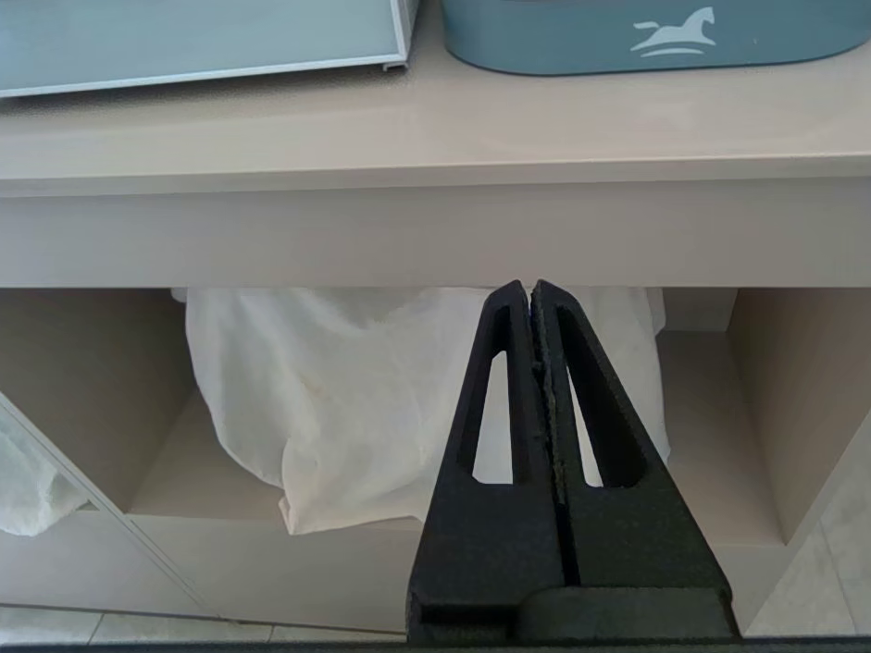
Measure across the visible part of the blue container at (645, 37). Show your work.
Actual size ≈ 30.3 cm
Endpoints: (446, 37), (869, 37)
Size in the image = 869 − 446 = 423 px
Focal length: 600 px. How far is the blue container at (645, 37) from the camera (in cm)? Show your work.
Depth = focal length × actual size / size in the image = 600 × 30.3 / 423 = 43.0 cm
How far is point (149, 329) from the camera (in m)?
0.820
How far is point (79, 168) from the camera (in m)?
0.392
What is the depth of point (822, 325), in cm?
59.1
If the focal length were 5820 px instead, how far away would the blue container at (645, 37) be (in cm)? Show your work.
Depth = focal length × actual size / size in the image = 5820 × 30.3 / 423 = 416.9 cm
